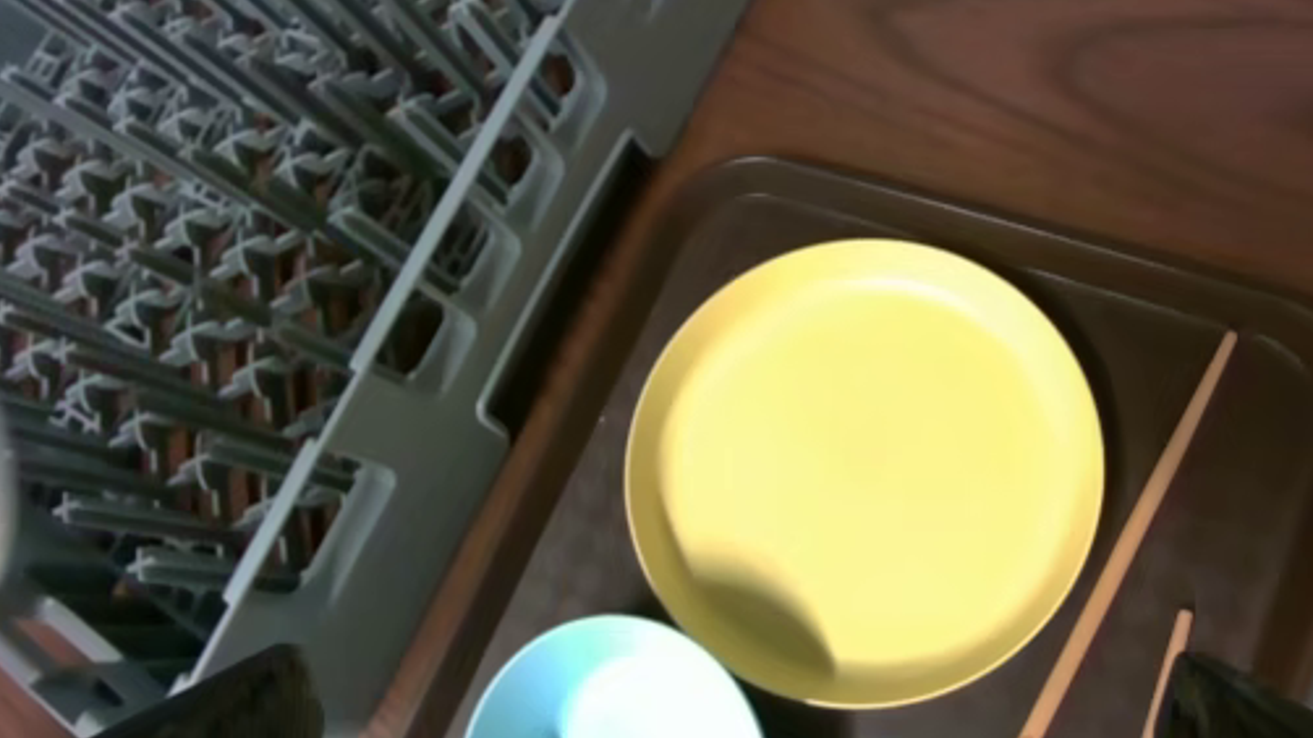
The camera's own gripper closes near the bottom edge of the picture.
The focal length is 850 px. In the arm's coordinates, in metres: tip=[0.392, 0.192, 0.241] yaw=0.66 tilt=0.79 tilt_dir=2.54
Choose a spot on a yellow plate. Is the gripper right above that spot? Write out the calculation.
Yellow plate: pixel (867, 451)
Where the gripper would land: (919, 701)
Error right in the image ≈ -0.016 m
Error up in the image ≈ 0.096 m
Image right, in the arm's axes = (cos(yaw), sin(yaw)) = (cos(0.66), sin(0.66)) = (0.790, 0.613)
Image up, in the arm's axes = (-sin(yaw), cos(yaw)) = (-0.613, 0.790)
Move = error right · image right + error up · image up = -0.016 · (0.790, 0.613) + 0.096 · (-0.613, 0.790) = (-0.071, 0.066) m
Goal = tip + move = (0.392, 0.192) + (-0.071, 0.066) = (0.321, 0.258) m
Length of the move = √((-0.071)² + 0.066²) = 0.097 m
Lined up (within 0.02 m)? 0.097 ≥ 0.02, so no
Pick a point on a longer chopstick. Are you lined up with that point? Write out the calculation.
Longer chopstick: pixel (1149, 498)
Where the gripper would land: (919, 701)
Error right in the image ≈ 0.087 m
Error up in the image ≈ 0.071 m
Image right, in the arm's axes = (cos(yaw), sin(yaw)) = (cos(0.66), sin(0.66)) = (0.790, 0.613)
Image up, in the arm's axes = (-sin(yaw), cos(yaw)) = (-0.613, 0.790)
Move = error right · image right + error up · image up = 0.087 · (0.790, 0.613) + 0.071 · (-0.613, 0.790) = (0.025, 0.109) m
Goal = tip + move = (0.392, 0.192) + (0.025, 0.109) = (0.417, 0.301) m
Length of the move = √(0.025² + 0.109²) = 0.112 m
Lined up (within 0.02 m)? 0.112 ≥ 0.02, so no
